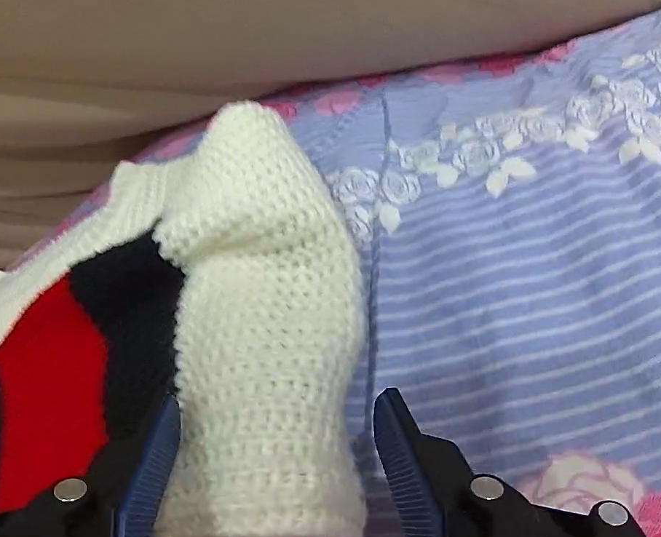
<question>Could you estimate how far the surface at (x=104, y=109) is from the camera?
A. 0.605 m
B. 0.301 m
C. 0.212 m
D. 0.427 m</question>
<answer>B. 0.301 m</answer>
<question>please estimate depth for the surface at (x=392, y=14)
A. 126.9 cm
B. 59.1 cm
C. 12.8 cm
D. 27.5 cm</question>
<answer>D. 27.5 cm</answer>
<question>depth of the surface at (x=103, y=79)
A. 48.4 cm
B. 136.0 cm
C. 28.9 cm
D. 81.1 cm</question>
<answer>C. 28.9 cm</answer>
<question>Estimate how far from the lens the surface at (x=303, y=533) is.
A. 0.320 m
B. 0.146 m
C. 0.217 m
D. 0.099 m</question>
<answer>D. 0.099 m</answer>
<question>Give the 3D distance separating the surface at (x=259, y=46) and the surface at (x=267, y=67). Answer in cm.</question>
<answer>1.6 cm.</answer>
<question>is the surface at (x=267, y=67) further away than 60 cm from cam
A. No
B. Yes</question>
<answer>A. No</answer>
